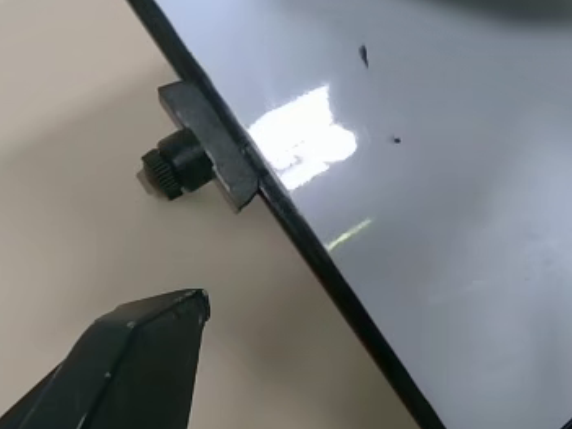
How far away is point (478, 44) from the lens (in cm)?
14.7

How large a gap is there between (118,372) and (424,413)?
0.081 m

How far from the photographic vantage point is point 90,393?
6.8 centimetres

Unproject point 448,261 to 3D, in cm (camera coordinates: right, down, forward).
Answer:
(3.6, 1.0, 13.8)

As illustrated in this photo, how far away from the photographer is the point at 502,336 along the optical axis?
0.138 metres

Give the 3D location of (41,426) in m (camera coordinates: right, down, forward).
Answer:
(-0.024, 0.021, 0.065)

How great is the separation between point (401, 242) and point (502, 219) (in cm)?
2.5

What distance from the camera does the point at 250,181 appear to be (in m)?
0.132

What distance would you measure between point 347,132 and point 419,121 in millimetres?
17

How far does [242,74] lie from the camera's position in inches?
5.40

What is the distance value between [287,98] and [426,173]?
3.4cm

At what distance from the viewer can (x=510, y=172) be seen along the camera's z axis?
5.69 inches

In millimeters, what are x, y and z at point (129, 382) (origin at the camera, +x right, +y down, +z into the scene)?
(-17, 19, 74)

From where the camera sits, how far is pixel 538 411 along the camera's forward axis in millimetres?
135

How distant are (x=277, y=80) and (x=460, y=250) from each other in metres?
0.054

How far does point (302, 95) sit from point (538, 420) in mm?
88

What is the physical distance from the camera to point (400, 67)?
0.143 meters

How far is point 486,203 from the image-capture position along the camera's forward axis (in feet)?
0.466
